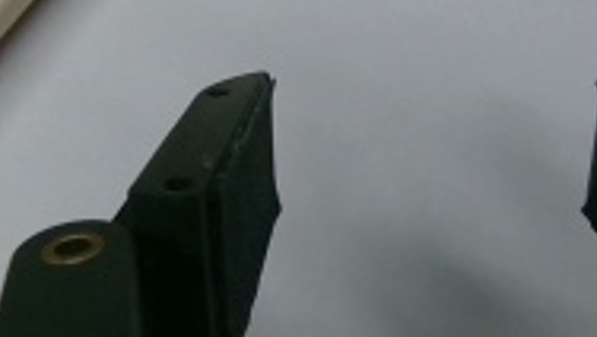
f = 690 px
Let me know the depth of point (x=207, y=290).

7.6 cm.

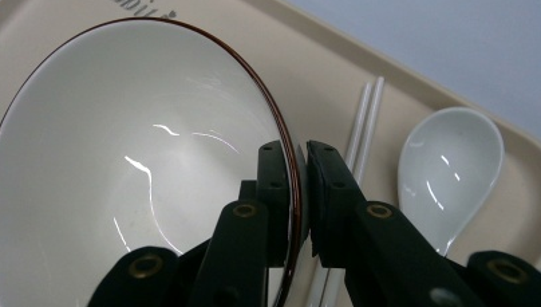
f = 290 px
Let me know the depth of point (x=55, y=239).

15.3 cm.

